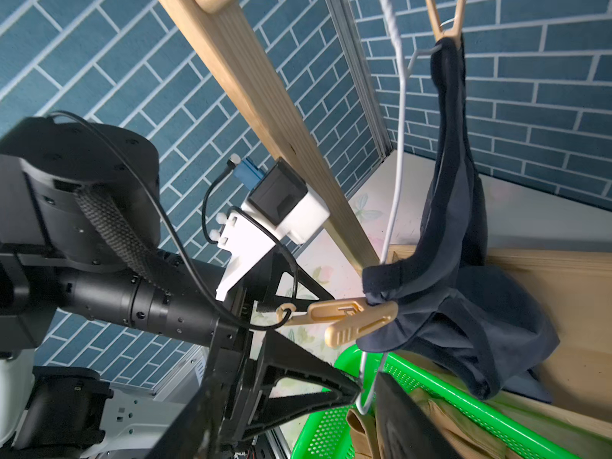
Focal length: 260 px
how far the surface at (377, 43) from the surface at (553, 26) approximately 31.6 cm
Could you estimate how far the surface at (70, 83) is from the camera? approximately 39.6 cm
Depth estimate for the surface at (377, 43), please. approximately 61.0 cm
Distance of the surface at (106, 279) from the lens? approximately 16.3 cm
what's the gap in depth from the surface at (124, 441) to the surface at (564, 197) approximately 25.1 cm
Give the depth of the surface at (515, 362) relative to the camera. approximately 32.6 cm
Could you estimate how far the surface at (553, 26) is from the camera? approximately 38.5 cm
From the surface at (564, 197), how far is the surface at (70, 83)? approximately 92.4 cm
